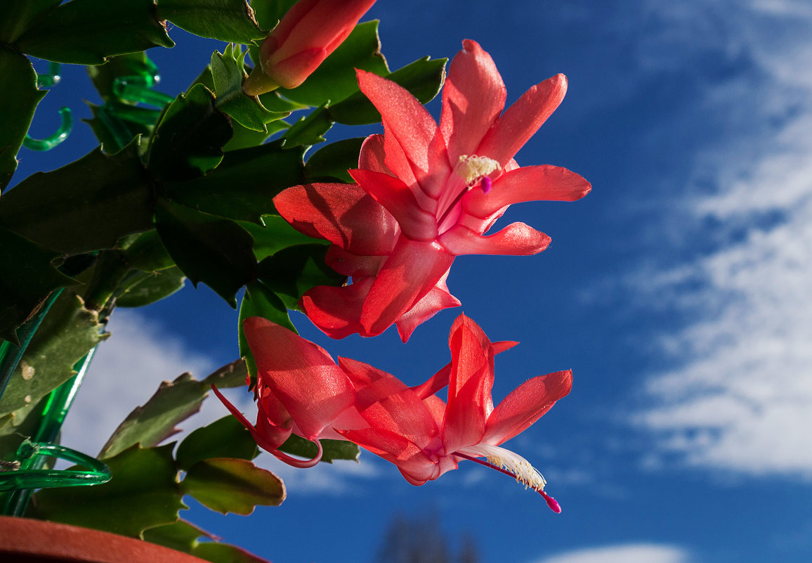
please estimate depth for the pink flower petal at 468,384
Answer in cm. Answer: It's roughly 18.6 centimeters from the lens.
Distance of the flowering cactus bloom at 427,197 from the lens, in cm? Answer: Estimated at 17.9 centimeters.
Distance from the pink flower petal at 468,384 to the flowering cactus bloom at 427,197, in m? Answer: It comes to 0.037 meters.
